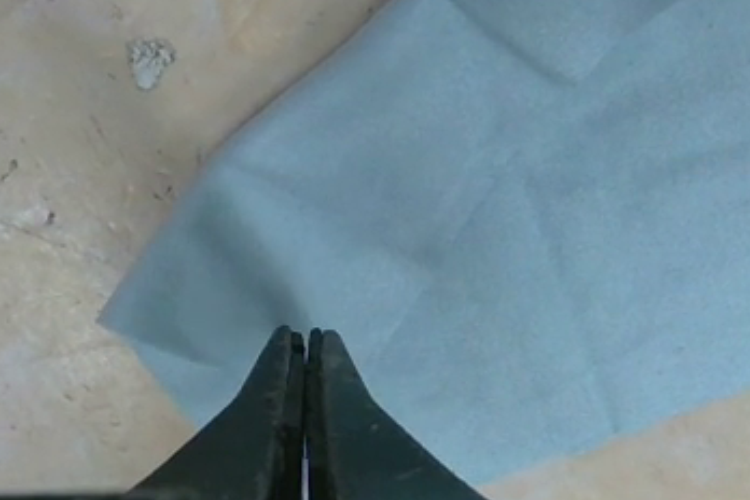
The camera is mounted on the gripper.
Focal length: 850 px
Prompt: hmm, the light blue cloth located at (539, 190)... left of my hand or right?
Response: Right

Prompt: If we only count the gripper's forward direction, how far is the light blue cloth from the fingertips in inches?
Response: Approx. 1.1 in

